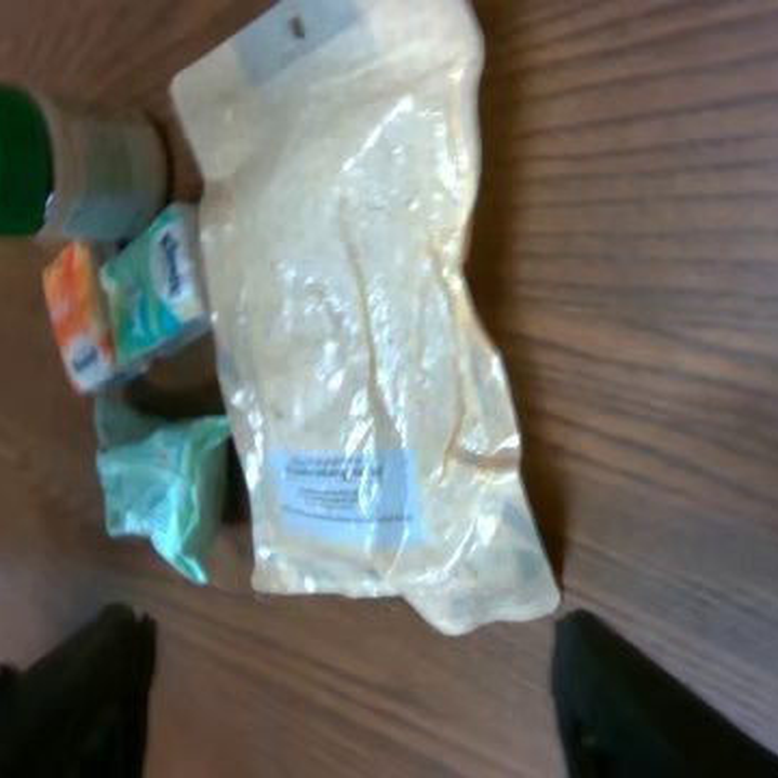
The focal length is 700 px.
The gripper-frame move from the fingertips to the green-lidded jar near (37, 158) is 14 cm to the left, 4 cm up and 23 cm forward.
